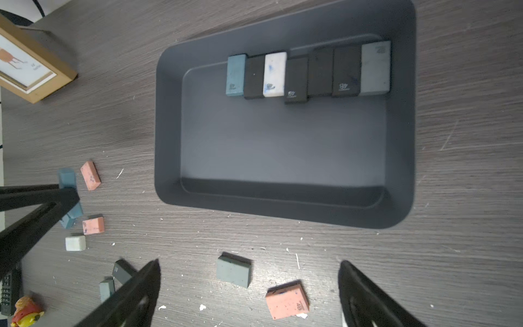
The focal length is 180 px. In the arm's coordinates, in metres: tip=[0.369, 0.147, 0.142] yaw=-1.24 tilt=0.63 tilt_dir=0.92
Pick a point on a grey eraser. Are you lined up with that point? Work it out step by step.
Grey eraser: at (233, 270)
Where the gripper would land if lowered straight down: (295, 216)
Offset right in the image ≈ -0.077 m
Offset up in the image ≈ -0.068 m
Image right, in the arm's axes = (cos(yaw), sin(yaw)) = (cos(-1.24), sin(-1.24)) = (0.325, -0.946)
Image up, in the arm's axes = (-sin(yaw), cos(yaw)) = (0.946, 0.325)
Move = offset right · image right + offset up · image up = -0.077 · (0.325, -0.946) + (-0.068) · (0.946, 0.325) = (-0.089, 0.051) m
New position = tip + move = (0.369, 0.147) + (-0.089, 0.051) = (0.280, 0.198) m
Distance to move = √((-0.089)² + 0.051²) = 0.103 m
Lined up (within 0.02 m)? 0.103 ≥ 0.02, so no
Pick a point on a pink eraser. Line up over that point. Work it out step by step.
Pink eraser: at (88, 169)
Where the gripper would land if lowered straight down: (295, 216)
Offset right in the image ≈ -0.370 m
Offset up in the image ≈ 0.052 m
Image right, in the arm's axes = (cos(yaw), sin(yaw)) = (cos(-1.24), sin(-1.24)) = (0.325, -0.946)
Image up, in the arm's axes = (-sin(yaw), cos(yaw)) = (0.946, 0.325)
Move = offset right · image right + offset up · image up = -0.370 · (0.325, -0.946) + 0.052 · (0.946, 0.325) = (-0.071, 0.367) m
New position = tip + move = (0.369, 0.147) + (-0.071, 0.367) = (0.298, 0.514) m
Distance to move = √((-0.071)² + 0.367²) = 0.374 m
Already lined up (within 0.02 m)? 0.374 ≥ 0.02, so no
